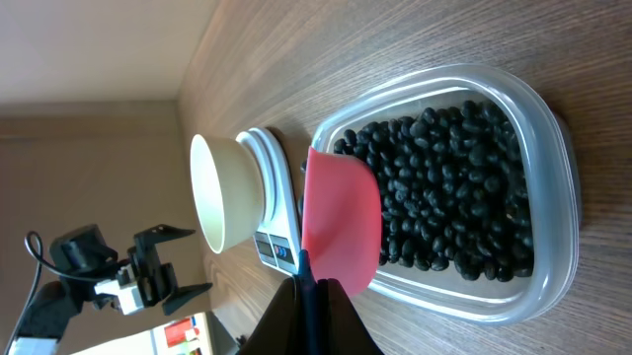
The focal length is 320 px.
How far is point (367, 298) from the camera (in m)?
0.333
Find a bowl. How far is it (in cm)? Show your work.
Position in the image: (227, 182)
Endpoints: (219, 138), (237, 242)
Size in the image = sqrt((237 - 219)^2 + (242 - 138)^2) = 106 px
Physical size ≈ 13.6 cm
Distance from the camera = focal length * physical size / size in the image = 320 * 13.6 / 106 = 41.1 cm
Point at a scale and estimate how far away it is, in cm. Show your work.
Position in the image: (277, 235)
Endpoints: (258, 128), (283, 272)
Size in the image = sqrt((283 - 258)^2 + (272 - 128)^2) = 146 px
Physical size ≈ 21.3 cm
Distance from the camera = focal length * physical size / size in the image = 320 * 21.3 / 146 = 46.7 cm
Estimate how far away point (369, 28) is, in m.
0.269
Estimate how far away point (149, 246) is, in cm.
50.3
